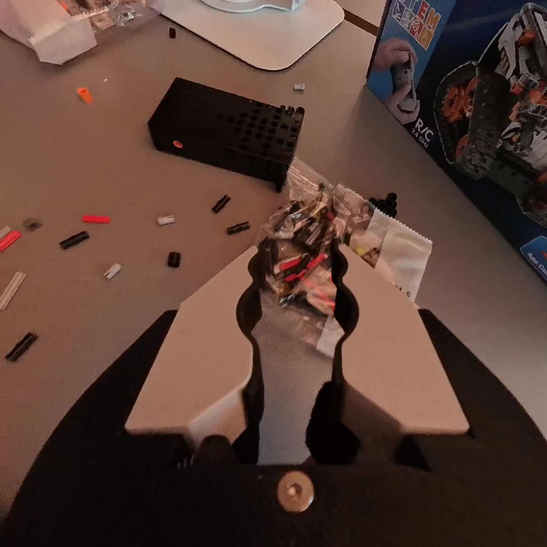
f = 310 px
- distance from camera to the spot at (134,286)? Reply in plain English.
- 20.4 cm or so.
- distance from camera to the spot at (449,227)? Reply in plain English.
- 24.8 cm or so.
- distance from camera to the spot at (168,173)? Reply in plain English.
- 24.4 cm or so.
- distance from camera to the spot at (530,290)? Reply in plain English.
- 23.0 cm or so.
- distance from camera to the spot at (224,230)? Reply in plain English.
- 22.8 cm or so.
